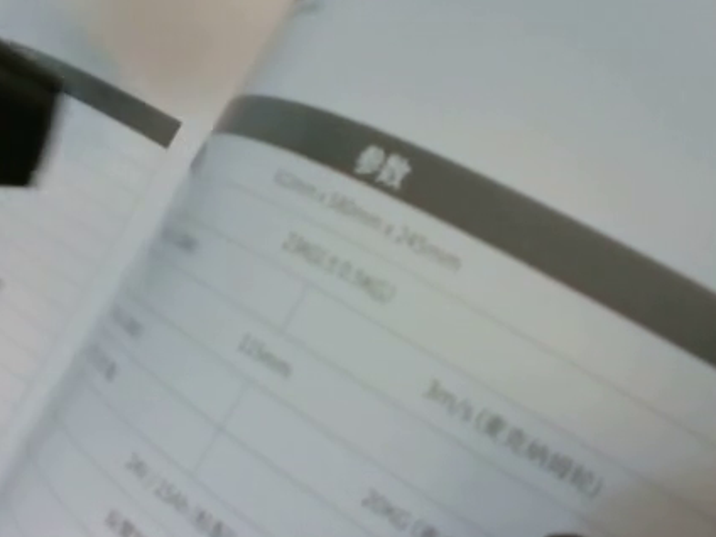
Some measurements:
Pixel (x=387, y=245) lies at roughly 14.3 cm from the camera.
The grey bar near (x=556, y=259) has a depth from the camera of 13.7 cm.
The photo places the page near (x=352, y=423) at a depth of 13.6 cm.
Looking through the camera, pixel (x=132, y=362) is about 15.8 cm away.
Pixel (x=318, y=39) is at a depth of 16.7 cm.
The estimated depth of pixel (x=657, y=308) from the camera is 13.3 cm.
Behind pixel (x=563, y=404), at a greater camera distance, sits pixel (x=48, y=460), by 3.3 cm.
